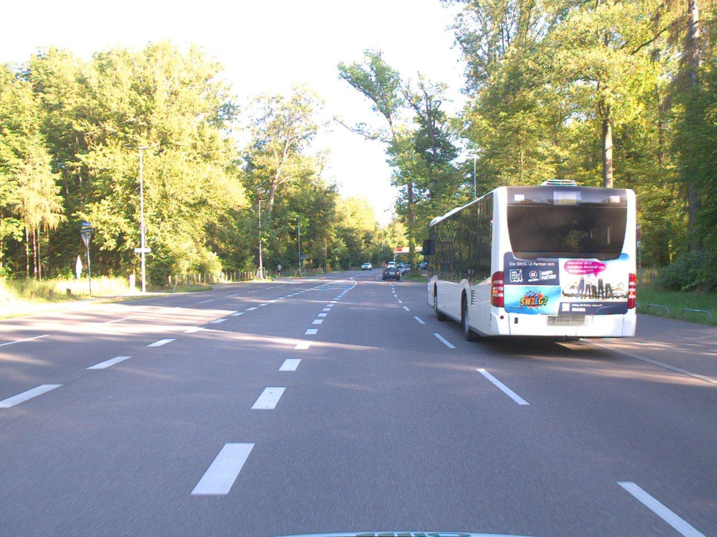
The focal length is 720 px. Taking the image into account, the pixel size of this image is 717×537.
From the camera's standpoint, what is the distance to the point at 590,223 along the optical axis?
38.0ft

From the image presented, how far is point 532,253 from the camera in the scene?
11.5m

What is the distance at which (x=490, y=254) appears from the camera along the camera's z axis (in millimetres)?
12729

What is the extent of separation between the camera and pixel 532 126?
165ft

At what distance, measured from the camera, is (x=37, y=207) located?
4453 centimetres

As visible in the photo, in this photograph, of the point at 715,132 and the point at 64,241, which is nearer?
the point at 715,132

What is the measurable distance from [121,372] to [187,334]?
5858mm

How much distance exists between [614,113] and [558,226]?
43.8 metres

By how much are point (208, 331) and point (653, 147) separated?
4969cm

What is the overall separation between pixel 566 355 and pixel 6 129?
4999 cm

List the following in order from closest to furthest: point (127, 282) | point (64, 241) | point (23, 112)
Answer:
point (127, 282) < point (23, 112) < point (64, 241)

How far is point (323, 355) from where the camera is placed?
41.1 feet

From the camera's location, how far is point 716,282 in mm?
30317

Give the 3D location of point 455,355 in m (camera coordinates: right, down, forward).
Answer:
(1.71, 1.47, 12.69)

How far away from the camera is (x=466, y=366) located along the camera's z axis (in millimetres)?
11313

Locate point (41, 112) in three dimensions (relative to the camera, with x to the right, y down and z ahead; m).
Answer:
(-22.74, -10.69, 52.32)

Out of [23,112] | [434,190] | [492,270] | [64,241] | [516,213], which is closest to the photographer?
[516,213]

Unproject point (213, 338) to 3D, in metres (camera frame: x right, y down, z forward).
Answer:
(-3.04, 1.40, 15.30)

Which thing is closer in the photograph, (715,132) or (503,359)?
(503,359)

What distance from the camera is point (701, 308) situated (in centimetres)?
2464

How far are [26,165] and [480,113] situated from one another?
41755mm

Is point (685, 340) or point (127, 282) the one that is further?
point (127, 282)

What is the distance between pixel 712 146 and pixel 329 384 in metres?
24.5
